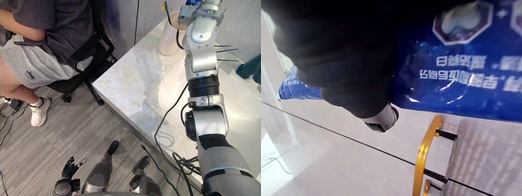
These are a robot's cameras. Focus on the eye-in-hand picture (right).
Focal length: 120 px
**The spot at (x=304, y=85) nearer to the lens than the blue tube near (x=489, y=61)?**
No

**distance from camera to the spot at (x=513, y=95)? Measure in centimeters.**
5.1 cm

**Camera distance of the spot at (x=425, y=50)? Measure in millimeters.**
62 mm

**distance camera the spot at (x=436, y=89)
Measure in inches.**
2.6 in

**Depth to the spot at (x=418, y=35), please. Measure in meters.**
0.062 m

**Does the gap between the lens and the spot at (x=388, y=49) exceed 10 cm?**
No

